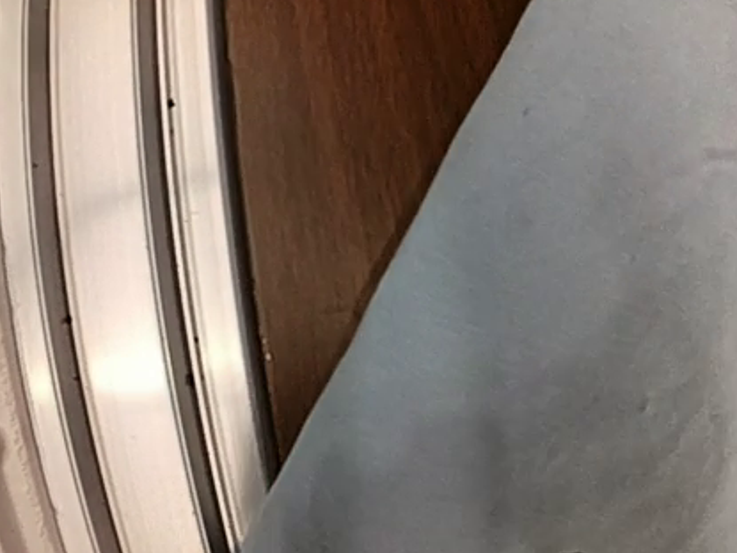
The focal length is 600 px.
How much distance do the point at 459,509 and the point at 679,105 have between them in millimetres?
107

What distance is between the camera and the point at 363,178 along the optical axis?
0.411 ft

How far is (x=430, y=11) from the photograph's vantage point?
4.85 inches

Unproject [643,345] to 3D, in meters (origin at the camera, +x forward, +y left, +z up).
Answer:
(0.129, -0.063, -0.016)

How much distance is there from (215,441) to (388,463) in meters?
0.039

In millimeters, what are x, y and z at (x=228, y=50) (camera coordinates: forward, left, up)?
(124, 31, 49)

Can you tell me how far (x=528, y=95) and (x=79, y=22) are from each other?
0.345 feet

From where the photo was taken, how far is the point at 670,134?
126 mm

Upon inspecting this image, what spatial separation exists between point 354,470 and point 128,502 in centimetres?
5.5

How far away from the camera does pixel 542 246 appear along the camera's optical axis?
127mm

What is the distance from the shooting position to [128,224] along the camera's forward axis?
0.410ft

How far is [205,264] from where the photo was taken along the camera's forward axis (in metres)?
0.126

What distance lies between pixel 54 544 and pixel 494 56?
15.8cm

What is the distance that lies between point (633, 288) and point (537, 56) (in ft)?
0.186

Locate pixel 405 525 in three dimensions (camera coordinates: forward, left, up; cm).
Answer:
(13.0, -0.8, -5.7)

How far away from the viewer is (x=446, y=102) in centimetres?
12.5

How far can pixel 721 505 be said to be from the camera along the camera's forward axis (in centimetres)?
13.0

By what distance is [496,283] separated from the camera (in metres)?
0.127
